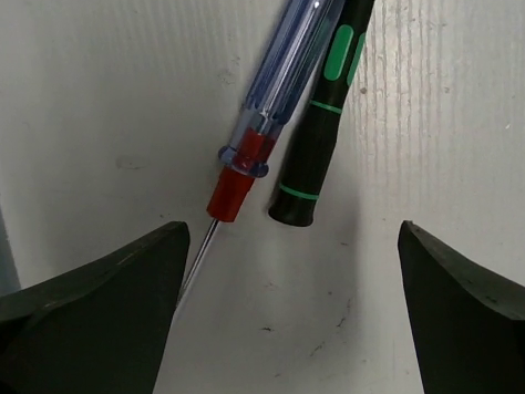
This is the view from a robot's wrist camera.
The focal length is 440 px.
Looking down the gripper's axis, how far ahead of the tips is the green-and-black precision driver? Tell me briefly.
3.7 centimeters in the pointing direction.
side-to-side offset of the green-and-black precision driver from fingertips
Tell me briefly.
About 0.7 centimeters to the right, I think.
